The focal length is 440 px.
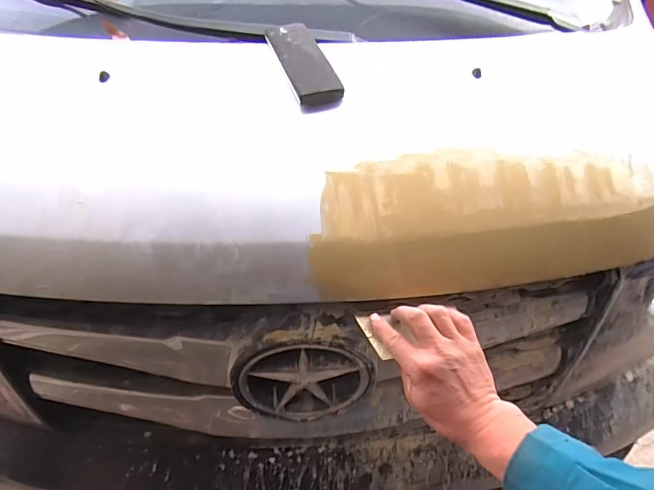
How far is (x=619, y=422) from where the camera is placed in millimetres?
741

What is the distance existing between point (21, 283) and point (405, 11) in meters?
0.803

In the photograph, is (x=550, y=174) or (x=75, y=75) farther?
(x=75, y=75)

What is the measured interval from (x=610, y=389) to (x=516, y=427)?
0.426m

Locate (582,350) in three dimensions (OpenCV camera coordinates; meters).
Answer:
(0.388, 0.161, 0.666)

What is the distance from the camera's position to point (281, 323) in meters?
0.582

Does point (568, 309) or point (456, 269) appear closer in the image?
point (456, 269)

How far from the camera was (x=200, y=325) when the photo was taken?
60.6 cm

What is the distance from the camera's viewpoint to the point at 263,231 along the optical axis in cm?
55.7

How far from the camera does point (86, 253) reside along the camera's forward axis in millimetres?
542

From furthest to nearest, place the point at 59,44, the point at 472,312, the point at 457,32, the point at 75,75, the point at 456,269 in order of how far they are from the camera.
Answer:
the point at 457,32
the point at 59,44
the point at 75,75
the point at 472,312
the point at 456,269

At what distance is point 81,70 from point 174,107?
182mm

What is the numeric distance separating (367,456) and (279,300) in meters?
0.315

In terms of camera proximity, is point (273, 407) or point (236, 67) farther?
point (236, 67)

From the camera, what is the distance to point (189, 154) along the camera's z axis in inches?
23.88

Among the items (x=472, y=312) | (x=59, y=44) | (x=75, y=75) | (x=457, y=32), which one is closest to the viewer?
(x=472, y=312)

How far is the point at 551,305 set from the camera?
25.24 inches

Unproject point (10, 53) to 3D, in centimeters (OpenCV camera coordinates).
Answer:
(-55.4, -33.5, 76.6)

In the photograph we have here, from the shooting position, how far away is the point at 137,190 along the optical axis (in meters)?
0.572

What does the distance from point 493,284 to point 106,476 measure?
65.0cm

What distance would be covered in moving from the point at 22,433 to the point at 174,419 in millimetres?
267

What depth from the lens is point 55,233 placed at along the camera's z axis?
55.0 centimetres

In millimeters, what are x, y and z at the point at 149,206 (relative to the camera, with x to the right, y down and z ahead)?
(-228, -49, 563)
